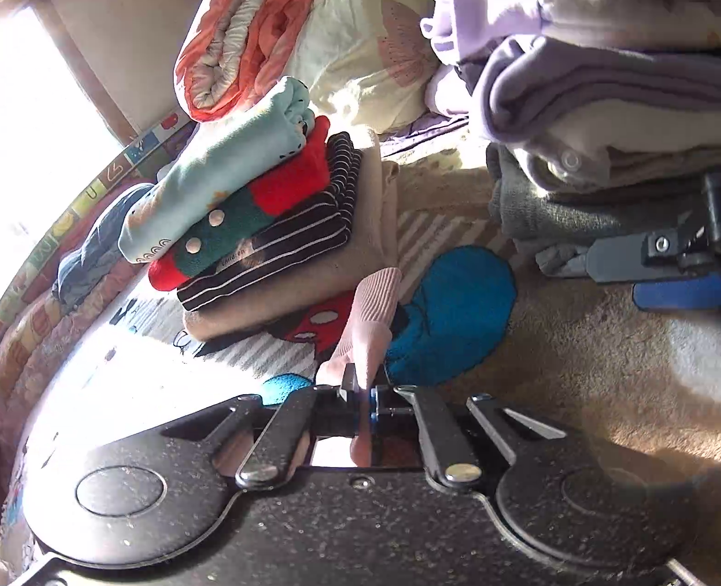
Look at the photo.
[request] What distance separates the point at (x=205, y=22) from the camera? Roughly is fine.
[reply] about 522 millimeters
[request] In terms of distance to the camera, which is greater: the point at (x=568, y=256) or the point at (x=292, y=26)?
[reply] the point at (x=292, y=26)
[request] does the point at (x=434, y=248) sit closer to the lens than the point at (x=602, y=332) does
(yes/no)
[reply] no
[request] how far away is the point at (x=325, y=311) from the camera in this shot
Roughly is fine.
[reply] about 269 millimeters
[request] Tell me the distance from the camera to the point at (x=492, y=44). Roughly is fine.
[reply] about 126 millimeters
